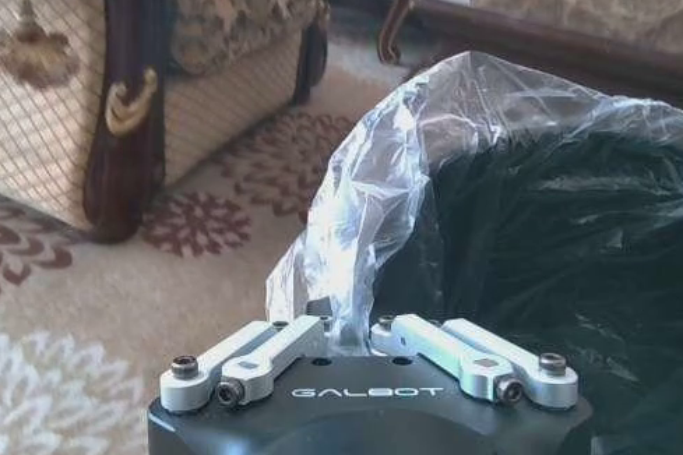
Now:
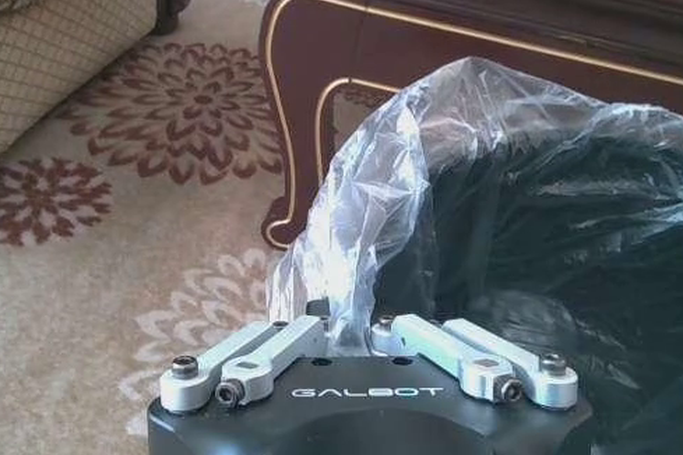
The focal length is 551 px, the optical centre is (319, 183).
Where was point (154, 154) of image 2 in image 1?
[286, 199]
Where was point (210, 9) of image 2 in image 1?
[336, 87]
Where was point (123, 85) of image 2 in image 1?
[263, 143]
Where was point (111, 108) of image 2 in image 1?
[252, 159]
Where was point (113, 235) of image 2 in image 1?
[252, 257]
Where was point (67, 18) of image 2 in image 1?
[233, 84]
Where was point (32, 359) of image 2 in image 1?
[189, 341]
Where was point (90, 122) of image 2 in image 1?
[236, 169]
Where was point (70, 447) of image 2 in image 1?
hidden
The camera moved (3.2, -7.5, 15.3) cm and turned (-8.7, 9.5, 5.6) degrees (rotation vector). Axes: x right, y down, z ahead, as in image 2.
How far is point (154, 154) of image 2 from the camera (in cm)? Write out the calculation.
In image 1: (286, 199)
Lens distortion: small
Without the rotation = (286, 199) rotated by (8.7, -9.5, -5.6) degrees = (190, 122)
Shift in x = 190 - 154 = 36 px
Pixels from centre = 190 - 319 = -129 px
Depth = (focal length * move right - pixels from centre * move ahead) / shift = (551 * 3.2 - (-129) * 15.3) / 36 = (1763.2 - (-1973.7)) / 36 = 3736.9 / 36 = 103.8 cm
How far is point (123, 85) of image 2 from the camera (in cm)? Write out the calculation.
In image 1: (263, 143)
Lens distortion: small
Without the rotation = (263, 143) rotated by (8.7, -9.5, -5.6) degrees = (158, 65)
Shift in x = 158 - 123 = 35 px
Pixels from centre = 158 - 319 = -161 px
Depth = (focal length * move right - pixels from centre * move ahead) / shift = (551 * 3.2 - (-161) * 15.3) / 35 = (1763.2 - (-2463.3)) / 35 = 4226.5 / 35 = 120.8 cm
